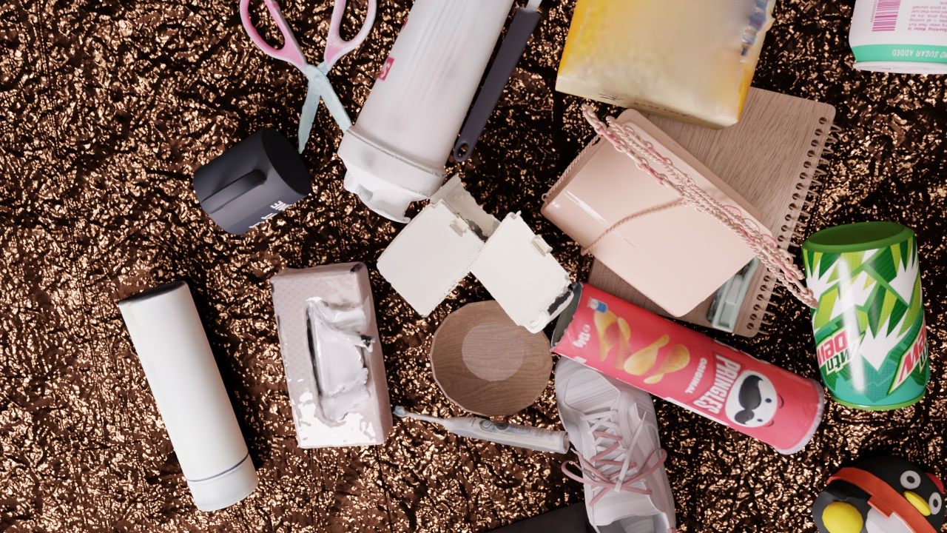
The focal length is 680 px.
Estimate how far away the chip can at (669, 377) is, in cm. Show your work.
Edge pixels: (562, 313), (818, 426)
Physical span across the line of sight ~ 25.0 cm
Span in the image = sqrt((818 - 562)**2 + (426 - 313)**2) = 280 px
Distance from the camera = focal length * physical span / span in the image = 680 * 25.0 / 280 = 60.7 cm
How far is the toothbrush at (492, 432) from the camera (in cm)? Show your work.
Edge pixels: (396, 415), (569, 444)
Physical span across the line of sight ~ 17.0 cm
Span in the image = sqrt((569 - 396)**2 + (444 - 415)**2) = 175 px
Distance from the camera = focal length * physical span / span in the image = 680 * 17.0 / 175 = 66.1 cm
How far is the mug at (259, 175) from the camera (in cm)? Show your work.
Edge pixels: (204, 211), (298, 153)
Physical span across the line of sight ~ 9.9 cm
Span in the image = sqrt((298 - 204)**2 + (211 - 153)**2) = 110 px
Distance from the camera = focal length * physical span / span in the image = 680 * 9.9 / 110 = 61.2 cm
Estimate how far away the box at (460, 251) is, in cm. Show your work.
Edge pixels: (415, 216), (542, 330)
Physical span across the line of sight ~ 13.4 cm
Span in the image = sqrt((542 - 415)**2 + (330 - 216)**2) = 171 px
Distance from the camera = focal length * physical span / span in the image = 680 * 13.4 / 171 = 53.3 cm
